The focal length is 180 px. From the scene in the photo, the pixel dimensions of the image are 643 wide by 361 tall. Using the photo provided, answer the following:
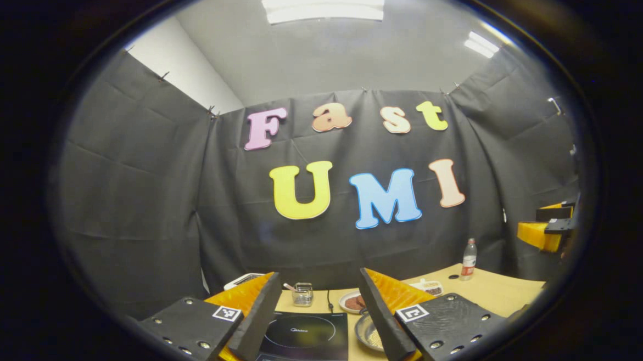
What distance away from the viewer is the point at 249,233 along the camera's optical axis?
90.6 cm

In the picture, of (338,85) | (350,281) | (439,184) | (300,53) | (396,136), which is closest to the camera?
(350,281)

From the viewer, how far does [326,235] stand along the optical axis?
89.7 centimetres

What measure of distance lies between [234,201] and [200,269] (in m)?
0.565

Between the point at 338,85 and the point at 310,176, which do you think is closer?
the point at 310,176

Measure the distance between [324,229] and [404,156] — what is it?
2.304 ft

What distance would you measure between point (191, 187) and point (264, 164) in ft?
1.792

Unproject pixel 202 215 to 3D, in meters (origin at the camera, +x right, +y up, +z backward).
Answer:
(-0.772, -0.250, -0.934)

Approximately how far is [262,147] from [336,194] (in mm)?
607

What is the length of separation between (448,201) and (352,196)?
2.037ft

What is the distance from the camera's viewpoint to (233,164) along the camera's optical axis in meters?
1.066

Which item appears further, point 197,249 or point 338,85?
point 338,85

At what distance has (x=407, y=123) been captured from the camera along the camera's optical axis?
1.118m

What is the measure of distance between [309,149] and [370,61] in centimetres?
217.8

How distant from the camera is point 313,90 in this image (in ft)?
8.626

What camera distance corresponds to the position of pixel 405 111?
46.02 inches

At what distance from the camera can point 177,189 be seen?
829 millimetres

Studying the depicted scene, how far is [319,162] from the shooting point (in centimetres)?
103.8

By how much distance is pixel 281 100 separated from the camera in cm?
130.0

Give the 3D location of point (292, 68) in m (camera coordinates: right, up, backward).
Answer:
(-0.434, 1.968, -2.178)

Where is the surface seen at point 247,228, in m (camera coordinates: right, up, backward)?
(-0.428, -0.312, -0.915)

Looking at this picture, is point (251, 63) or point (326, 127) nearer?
point (326, 127)

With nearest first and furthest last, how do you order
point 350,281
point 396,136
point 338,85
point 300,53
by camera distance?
point 350,281, point 396,136, point 300,53, point 338,85
